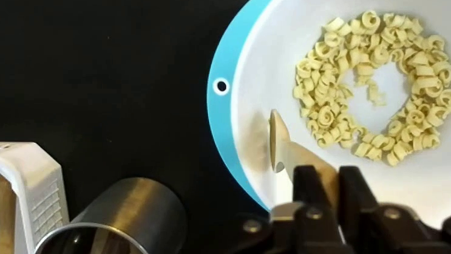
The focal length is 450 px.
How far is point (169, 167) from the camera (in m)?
0.599
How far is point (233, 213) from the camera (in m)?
0.610
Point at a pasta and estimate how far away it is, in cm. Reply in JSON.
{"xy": [370, 40], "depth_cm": 50.2}
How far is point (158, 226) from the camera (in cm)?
52.0
